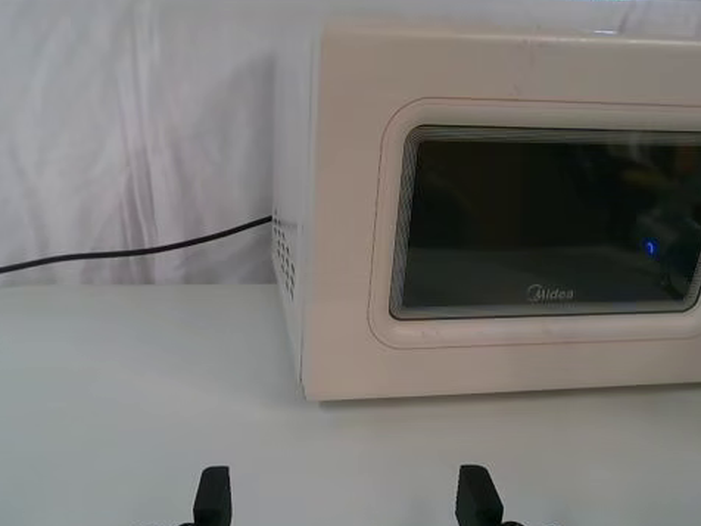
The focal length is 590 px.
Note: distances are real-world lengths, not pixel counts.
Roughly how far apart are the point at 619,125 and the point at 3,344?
1.616 feet

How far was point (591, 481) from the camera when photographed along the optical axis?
0.359 m

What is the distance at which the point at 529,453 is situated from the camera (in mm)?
379

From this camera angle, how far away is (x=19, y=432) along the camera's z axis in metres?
0.371

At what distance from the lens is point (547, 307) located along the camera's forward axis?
40.7 cm

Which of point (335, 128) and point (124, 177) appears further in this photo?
point (124, 177)

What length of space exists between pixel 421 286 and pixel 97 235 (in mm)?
420

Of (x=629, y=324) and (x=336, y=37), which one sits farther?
(x=629, y=324)

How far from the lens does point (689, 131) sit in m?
0.374

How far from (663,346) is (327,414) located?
24.6cm

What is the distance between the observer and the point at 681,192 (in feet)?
1.290

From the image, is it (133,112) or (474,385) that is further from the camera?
(133,112)

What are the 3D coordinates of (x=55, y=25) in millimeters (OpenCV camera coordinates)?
(-294, -237, 568)

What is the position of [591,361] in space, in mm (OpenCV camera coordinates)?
(170, 70, 423)

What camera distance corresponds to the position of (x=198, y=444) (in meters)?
0.371

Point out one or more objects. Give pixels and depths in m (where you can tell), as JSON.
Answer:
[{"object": "black power cable", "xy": [58, 258]}, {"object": "door", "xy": [572, 226], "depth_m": 0.387}]

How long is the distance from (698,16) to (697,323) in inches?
17.11

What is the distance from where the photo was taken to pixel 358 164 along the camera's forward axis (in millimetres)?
335
